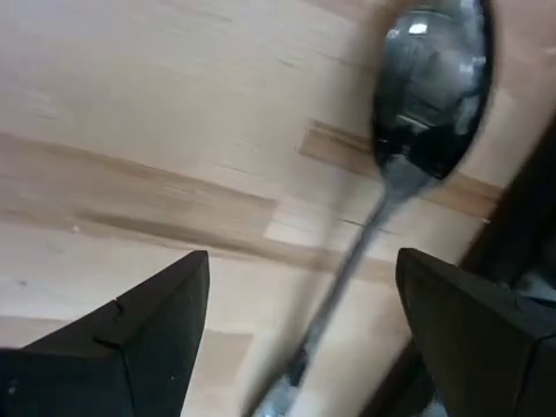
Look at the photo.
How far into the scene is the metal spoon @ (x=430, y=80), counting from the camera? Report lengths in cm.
11.4cm
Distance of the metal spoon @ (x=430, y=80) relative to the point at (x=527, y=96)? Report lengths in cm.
5.4cm
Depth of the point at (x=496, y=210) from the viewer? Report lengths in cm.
16.2cm
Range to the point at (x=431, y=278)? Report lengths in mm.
96mm
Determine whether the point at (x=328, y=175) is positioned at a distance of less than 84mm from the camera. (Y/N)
N
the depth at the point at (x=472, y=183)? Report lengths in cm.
15.2cm
